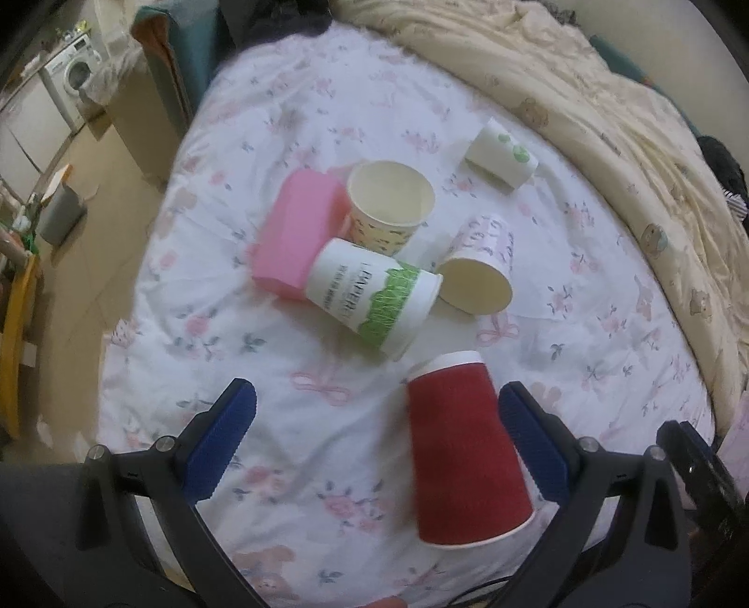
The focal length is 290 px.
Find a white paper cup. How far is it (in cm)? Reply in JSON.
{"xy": [383, 298], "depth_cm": 18.4}
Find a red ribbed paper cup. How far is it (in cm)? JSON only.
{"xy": [472, 495], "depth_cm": 13.6}
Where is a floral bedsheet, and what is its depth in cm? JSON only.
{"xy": [310, 510], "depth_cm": 17.3}
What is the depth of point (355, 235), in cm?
23.6
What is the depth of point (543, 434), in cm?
7.2
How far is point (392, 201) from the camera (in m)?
0.210
